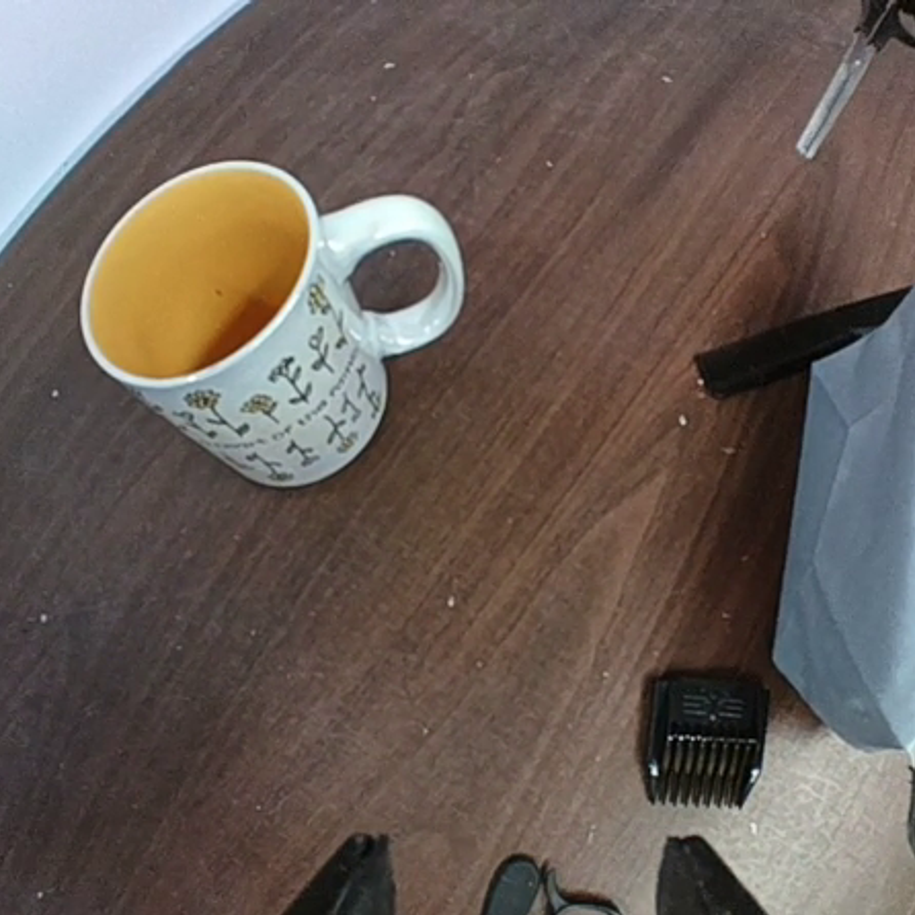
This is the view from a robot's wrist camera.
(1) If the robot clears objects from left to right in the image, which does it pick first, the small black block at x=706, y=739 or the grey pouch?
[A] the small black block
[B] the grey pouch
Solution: [A]
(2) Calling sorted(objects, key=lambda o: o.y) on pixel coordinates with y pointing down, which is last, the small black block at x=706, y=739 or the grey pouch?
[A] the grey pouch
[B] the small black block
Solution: [B]
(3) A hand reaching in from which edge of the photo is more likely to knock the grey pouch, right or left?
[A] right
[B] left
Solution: [A]
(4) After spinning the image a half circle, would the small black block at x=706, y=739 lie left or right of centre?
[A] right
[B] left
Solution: [B]
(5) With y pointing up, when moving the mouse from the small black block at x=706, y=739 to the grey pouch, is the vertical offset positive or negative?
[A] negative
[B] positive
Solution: [B]
